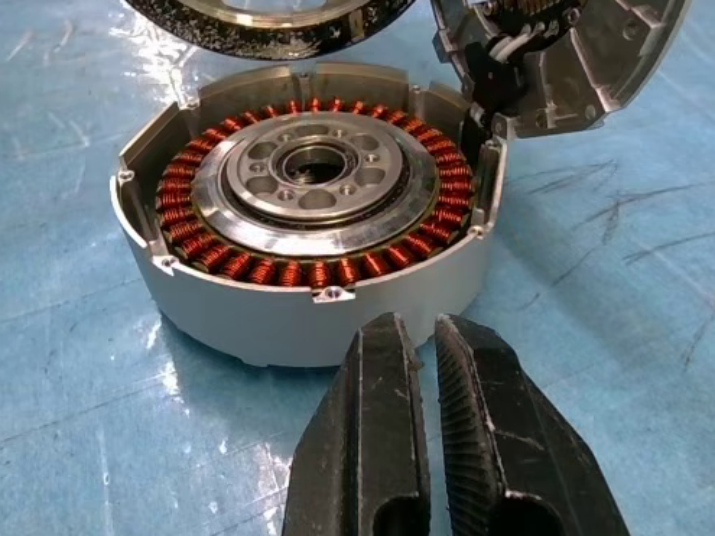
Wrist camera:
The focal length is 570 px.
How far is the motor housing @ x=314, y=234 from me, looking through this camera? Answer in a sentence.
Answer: The camera is 4.9 in from the motor housing @ x=314, y=234.
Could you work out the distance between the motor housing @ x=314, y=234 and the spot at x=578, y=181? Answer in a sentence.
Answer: I get 4.1 in.
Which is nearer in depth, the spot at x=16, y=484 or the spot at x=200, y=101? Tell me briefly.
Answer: The spot at x=16, y=484, by the look of it.
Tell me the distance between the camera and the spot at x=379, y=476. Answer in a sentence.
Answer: It's about 2.4 in away.
